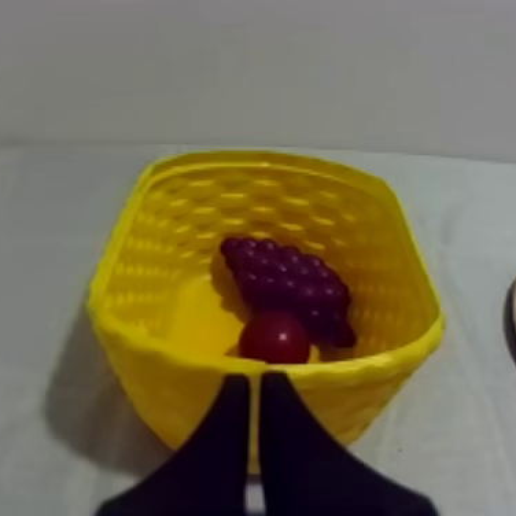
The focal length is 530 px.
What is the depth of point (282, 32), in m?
0.620
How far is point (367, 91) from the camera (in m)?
0.660
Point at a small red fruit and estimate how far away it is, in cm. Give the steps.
Position in the image: (273, 336)
Opposite edges: (239, 337), (309, 337)
Apparent size = 309 - 239 = 70 px
Real size ~ 4.7 cm
Distance = focal length * real size / apparent size = 530 * 4.7 / 70 = 35.6 cm
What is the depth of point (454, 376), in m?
0.381
